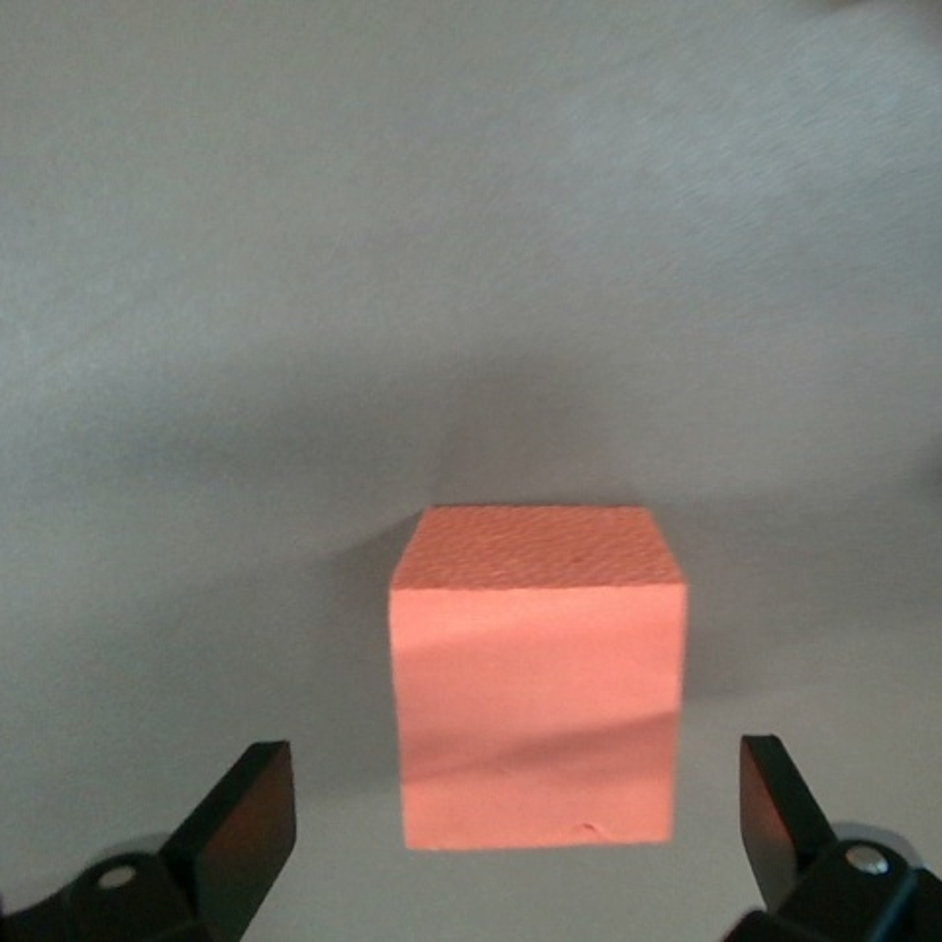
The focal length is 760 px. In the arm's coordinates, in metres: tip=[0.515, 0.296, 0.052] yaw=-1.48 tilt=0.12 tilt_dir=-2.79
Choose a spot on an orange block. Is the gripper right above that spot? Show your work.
Orange block: pixel (538, 678)
Going straight down, the gripper lands at: (517, 750)
Offset right in the image ≈ 0.005 m
Offset up in the image ≈ 0.018 m
Image right, in the arm's axes = (cos(yaw), sin(yaw)) = (cos(-1.48), sin(-1.48)) = (0.091, -0.996)
Image up, in the arm's axes = (-sin(yaw), cos(yaw)) = (0.996, 0.091)
Move = offset right × image right + offset up × image up = 0.005 × (0.091, -0.996) + 0.018 × (0.996, 0.091) = (0.018, -0.003) m
Goal = tip + move = (0.515, 0.296) + (0.018, -0.003) = (0.533, 0.293) m
Length of the move = √(0.018² + (-0.003)²) = 0.018 m
Lined up (within 0.02 m)? 0.018 < 0.02, so yes
